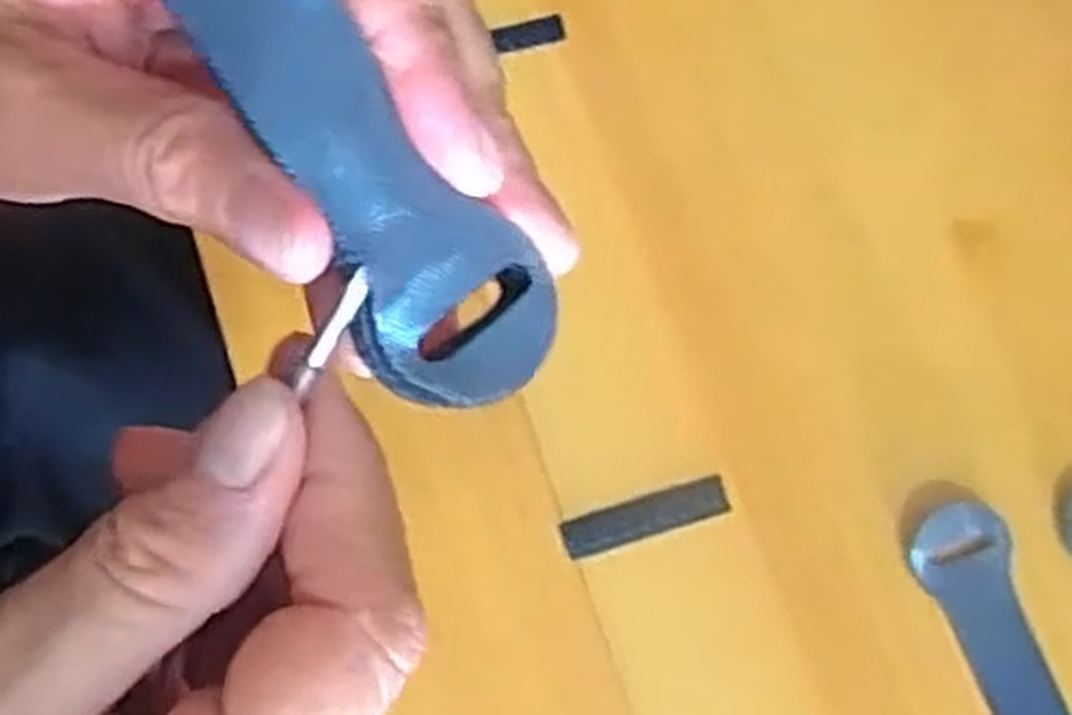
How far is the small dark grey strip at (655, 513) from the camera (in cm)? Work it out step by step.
Endpoints: (562, 544), (727, 491)
Actual size ≈ 4.8 cm
Size in pixels = √((727 − 562)² + (544 − 491)²) = 173 px
Focal length ≈ 1210 px
Distance from the camera = focal length × actual size / size in pixels = 1210 × 4.8 / 173 = 33.6 cm
